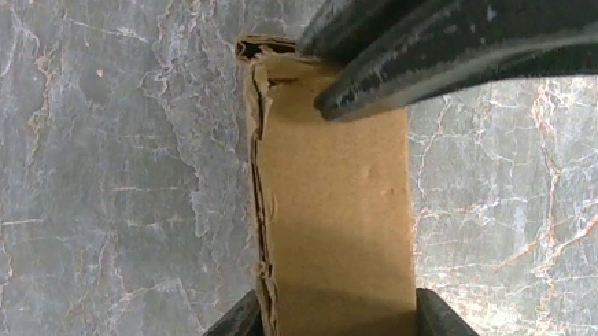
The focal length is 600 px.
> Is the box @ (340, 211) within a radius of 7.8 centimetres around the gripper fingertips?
yes
